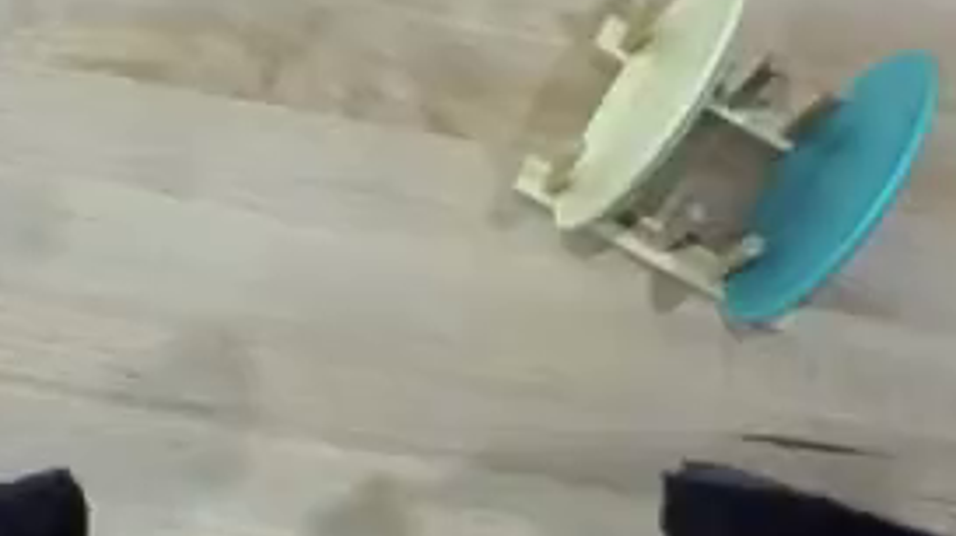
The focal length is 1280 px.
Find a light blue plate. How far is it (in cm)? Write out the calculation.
Pixel: (835, 180)
Opposite edges: (726, 308), (938, 75)
Apparent size = √((938 − 726)² + (308 − 75)²) = 315 px
Physical size ≈ 10.7 cm
Distance = focal length × physical size ÷ apparent size = 1280 × 10.7 ÷ 315 = 43.5 cm
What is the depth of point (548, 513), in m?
0.529
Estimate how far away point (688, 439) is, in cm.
53.2
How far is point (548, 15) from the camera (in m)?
0.545
